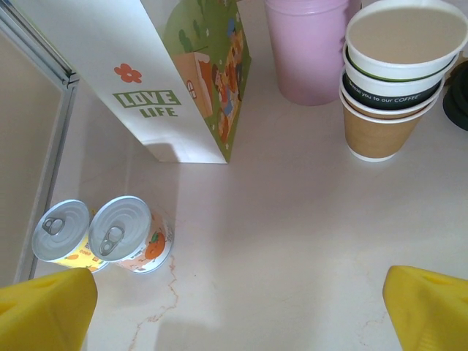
Prompt: Is it the small round container seen at column 61, row 244 or the small tin seen at column 130, row 237 that's closer to the gripper fingers?
Response: small tin

